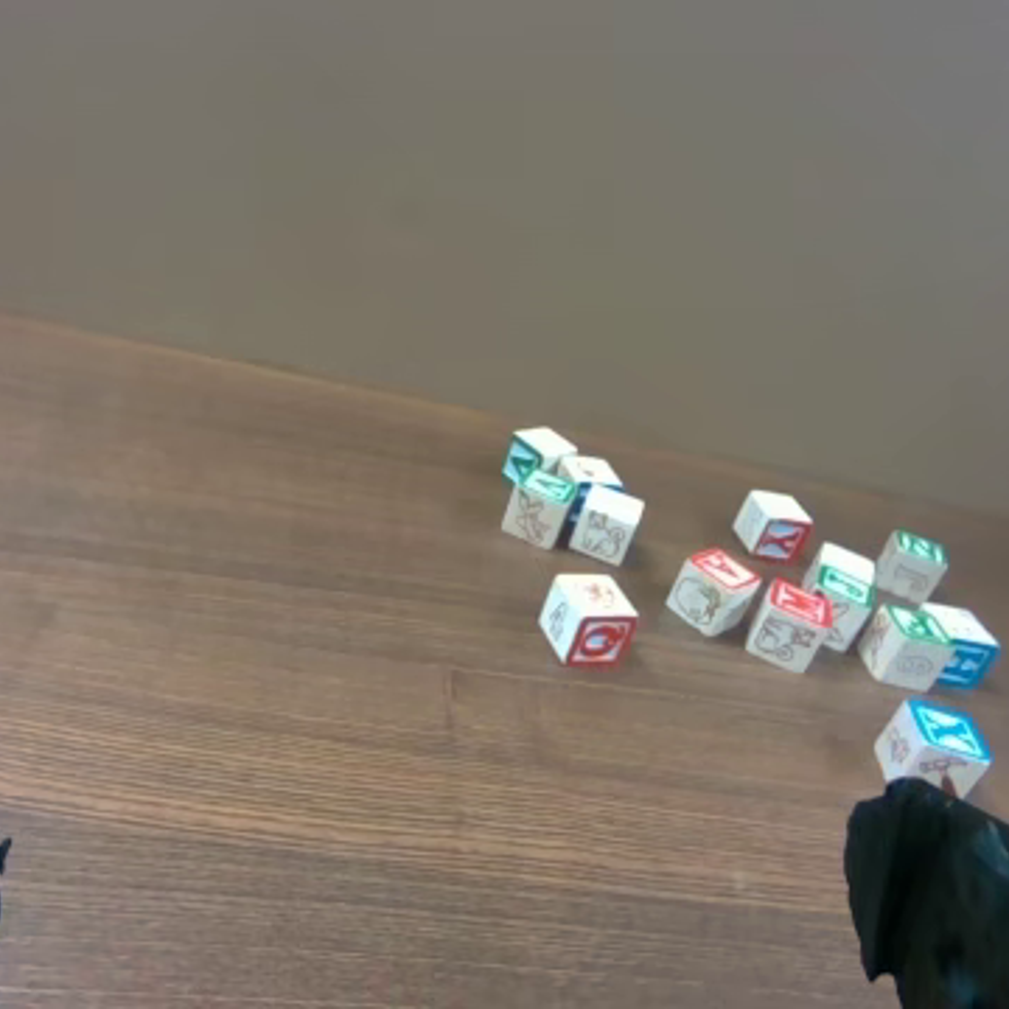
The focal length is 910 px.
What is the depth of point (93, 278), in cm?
58.7
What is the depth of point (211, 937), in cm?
26.4
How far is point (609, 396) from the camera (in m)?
0.645
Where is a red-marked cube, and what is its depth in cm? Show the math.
Position in the image: (589, 615)
Edges: (539, 619), (637, 619)
Size in pixels = 637 - 539 = 98 px
True size: about 4.5 cm
Depth = focal length * true size / size in pixels = 910 * 4.5 / 98 = 41.8 cm
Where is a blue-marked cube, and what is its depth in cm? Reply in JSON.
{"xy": [929, 744], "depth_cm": 38.1}
